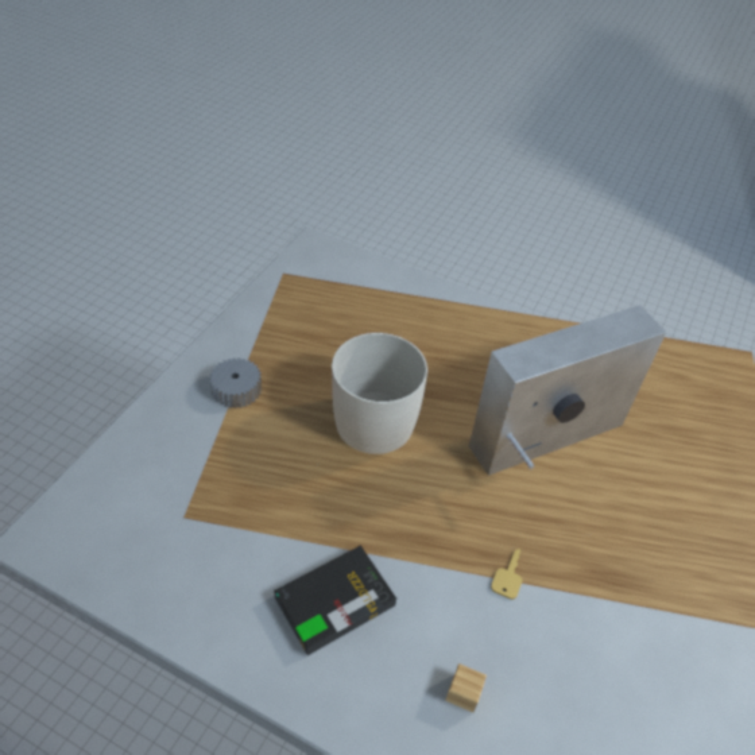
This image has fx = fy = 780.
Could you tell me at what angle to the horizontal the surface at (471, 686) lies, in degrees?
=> 0 deg
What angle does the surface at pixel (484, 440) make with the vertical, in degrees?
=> 0 deg
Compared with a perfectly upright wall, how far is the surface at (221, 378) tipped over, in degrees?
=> 90 deg
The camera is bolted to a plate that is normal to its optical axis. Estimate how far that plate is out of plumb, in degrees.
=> 48 deg
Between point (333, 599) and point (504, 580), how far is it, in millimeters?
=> 154 mm
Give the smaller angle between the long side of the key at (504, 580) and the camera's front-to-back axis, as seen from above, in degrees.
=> 20 deg
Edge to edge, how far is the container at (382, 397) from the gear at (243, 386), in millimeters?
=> 82 mm
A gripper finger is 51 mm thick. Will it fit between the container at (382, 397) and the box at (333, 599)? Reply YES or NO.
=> YES
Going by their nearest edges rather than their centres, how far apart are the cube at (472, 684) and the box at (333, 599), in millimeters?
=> 75 mm
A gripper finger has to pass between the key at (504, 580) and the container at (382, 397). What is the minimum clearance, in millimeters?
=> 153 mm
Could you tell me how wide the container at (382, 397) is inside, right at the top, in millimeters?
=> 88 mm
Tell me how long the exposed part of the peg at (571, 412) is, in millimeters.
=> 10 mm
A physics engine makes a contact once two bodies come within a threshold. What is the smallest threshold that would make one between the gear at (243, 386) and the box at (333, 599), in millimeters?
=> 205 mm
